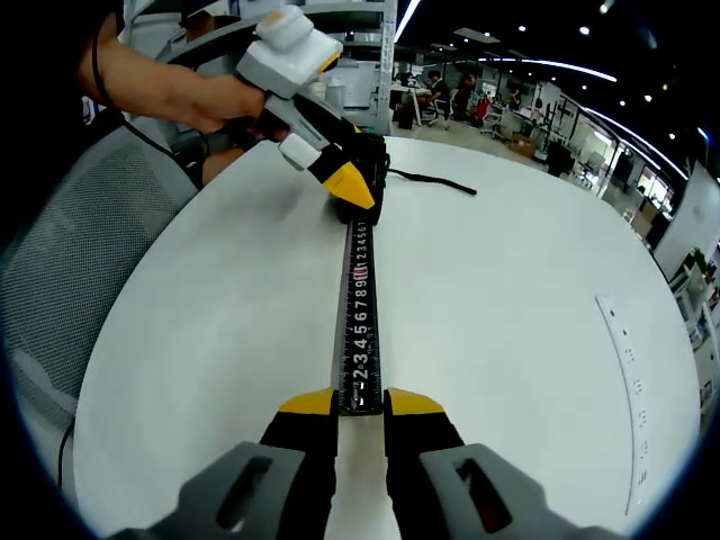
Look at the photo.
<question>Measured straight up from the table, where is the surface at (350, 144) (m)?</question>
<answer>0.074 metres.</answer>
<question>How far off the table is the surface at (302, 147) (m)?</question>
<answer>0.087 metres.</answer>
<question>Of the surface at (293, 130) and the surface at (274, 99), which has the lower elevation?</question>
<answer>The surface at (293, 130).</answer>
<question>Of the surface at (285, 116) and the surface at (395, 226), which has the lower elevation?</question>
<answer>The surface at (395, 226).</answer>
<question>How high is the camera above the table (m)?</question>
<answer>0.147 metres.</answer>
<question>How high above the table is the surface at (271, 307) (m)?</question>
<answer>0.000 metres.</answer>
